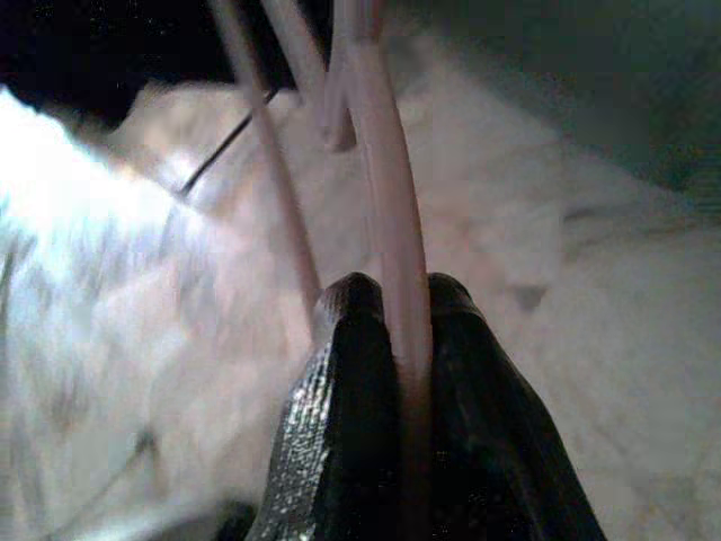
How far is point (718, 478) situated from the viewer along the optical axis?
1.748 feet

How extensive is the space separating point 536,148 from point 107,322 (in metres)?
1.053

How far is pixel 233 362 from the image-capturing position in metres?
0.907

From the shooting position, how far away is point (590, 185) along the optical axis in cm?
79.9

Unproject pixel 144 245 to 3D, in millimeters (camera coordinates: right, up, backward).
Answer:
(-543, 57, -1150)

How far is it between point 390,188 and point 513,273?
736 millimetres

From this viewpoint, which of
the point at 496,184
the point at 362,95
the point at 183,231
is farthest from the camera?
the point at 183,231

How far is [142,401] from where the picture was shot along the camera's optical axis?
0.988 meters

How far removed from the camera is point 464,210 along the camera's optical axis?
823 mm

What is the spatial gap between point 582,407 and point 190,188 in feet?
3.172

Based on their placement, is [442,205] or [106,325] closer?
[442,205]

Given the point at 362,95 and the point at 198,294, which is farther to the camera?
the point at 198,294

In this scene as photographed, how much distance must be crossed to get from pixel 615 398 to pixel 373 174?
662mm

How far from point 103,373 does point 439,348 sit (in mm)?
1207

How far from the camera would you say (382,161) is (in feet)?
0.238

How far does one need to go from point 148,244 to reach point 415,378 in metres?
1.209

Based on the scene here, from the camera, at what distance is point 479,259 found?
790 mm

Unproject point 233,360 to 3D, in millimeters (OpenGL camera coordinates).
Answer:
(-251, -185, -909)

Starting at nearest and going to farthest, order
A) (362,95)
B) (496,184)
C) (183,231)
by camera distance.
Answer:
1. (362,95)
2. (496,184)
3. (183,231)

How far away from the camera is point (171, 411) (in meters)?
0.941

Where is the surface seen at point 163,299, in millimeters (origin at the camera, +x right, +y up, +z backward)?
(-454, -74, -1057)

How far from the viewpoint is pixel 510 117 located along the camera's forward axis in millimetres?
831
